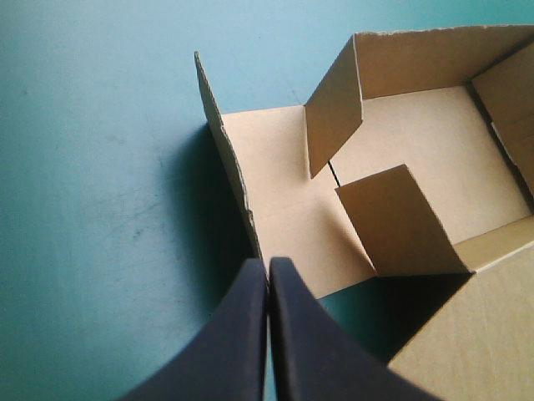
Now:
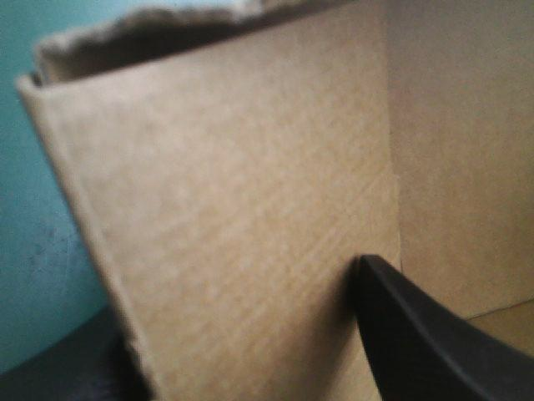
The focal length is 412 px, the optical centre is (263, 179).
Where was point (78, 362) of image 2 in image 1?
on the gripper
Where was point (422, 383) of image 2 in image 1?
on the gripper
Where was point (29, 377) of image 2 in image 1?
on the gripper
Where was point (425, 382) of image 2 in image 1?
on the gripper
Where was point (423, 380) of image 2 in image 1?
on the gripper
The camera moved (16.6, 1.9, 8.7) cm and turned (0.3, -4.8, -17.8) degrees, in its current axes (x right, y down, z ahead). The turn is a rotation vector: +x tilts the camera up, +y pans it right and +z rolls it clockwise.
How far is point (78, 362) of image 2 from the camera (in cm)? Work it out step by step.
Same point in image 1: it moves with the camera, so can't triangulate
Estimated depth ≈ 6.9 cm
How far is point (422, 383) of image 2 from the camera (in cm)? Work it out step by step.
Same point in image 1: it moves with the camera, so can't triangulate
Estimated depth ≈ 7.7 cm
